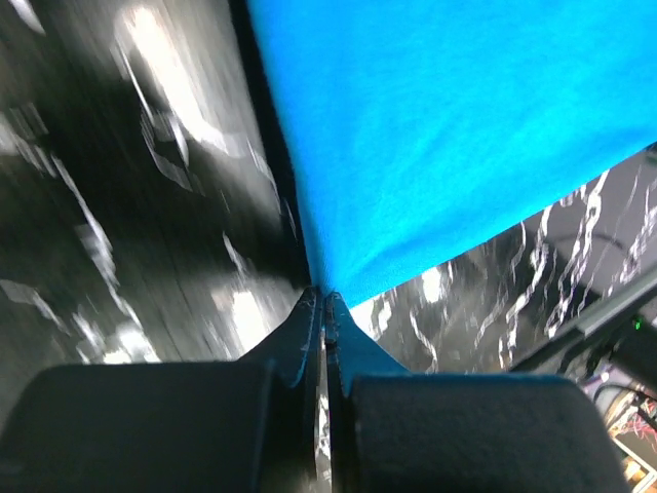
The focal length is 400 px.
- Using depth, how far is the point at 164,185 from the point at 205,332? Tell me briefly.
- Approximately 5.8 cm.
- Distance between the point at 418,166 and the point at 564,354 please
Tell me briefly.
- Around 33.5 cm.
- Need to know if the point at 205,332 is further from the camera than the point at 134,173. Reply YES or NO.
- YES
